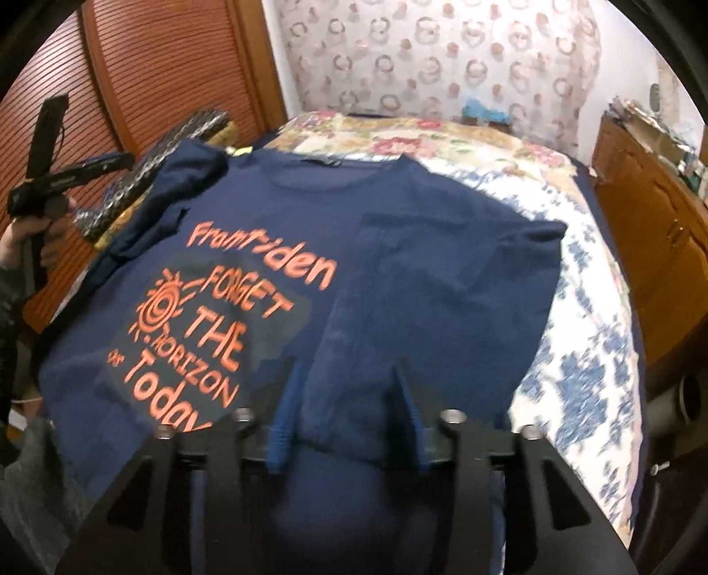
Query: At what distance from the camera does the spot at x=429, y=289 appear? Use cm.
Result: 17.8cm.
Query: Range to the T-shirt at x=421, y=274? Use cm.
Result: I'd estimate 18.8cm.
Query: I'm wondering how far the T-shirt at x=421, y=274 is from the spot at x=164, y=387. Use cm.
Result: Estimated: 19.8cm.
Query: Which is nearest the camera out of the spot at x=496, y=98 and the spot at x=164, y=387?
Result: Looks like the spot at x=164, y=387.
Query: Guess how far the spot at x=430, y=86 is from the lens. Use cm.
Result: That's 138.6cm.
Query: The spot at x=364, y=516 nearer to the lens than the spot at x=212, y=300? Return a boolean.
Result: true
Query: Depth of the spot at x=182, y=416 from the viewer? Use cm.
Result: About 13.9cm from the camera.
